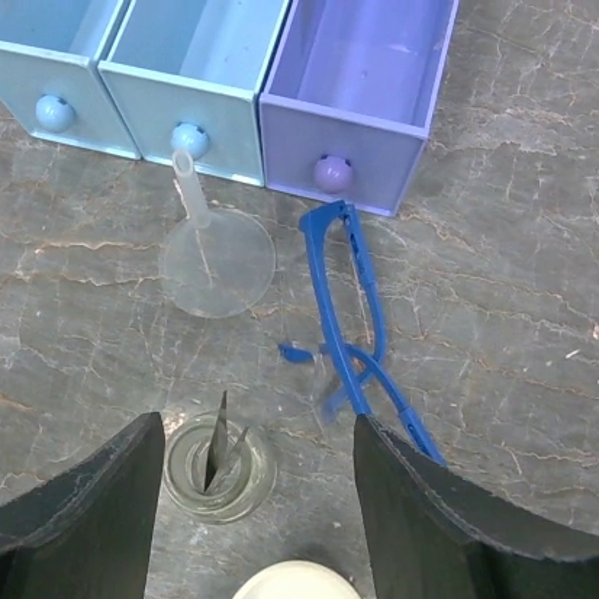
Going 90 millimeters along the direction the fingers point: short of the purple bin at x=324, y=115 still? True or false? True.
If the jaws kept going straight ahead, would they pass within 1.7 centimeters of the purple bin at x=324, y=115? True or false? False.
